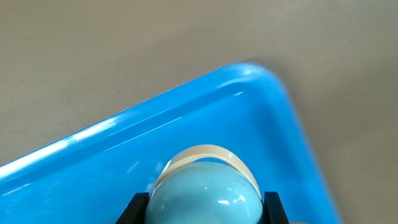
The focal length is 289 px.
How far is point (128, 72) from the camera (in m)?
0.25
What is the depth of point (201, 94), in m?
0.22
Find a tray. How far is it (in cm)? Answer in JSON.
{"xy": [209, 87], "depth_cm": 21.6}
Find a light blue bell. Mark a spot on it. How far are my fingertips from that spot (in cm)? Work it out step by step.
Where the fingertips would meet: pixel (206, 204), depth ~ 16.4 cm
Light blue bell: pixel (204, 214), depth ~ 11.8 cm
Forward = object depth - fingertip depth = 11.8 - 16.4 = -4.6 cm
Right of the fingertips ~ 0.2 cm
Down from the fingertips ~ -1.3 cm
Total distance = sqrt(forward**2 + right**2 + down**2) = sqrt((-4.6)**2 + 0.2**2 + (-1.3)**2) = 4.8 cm
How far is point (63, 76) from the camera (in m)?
0.25
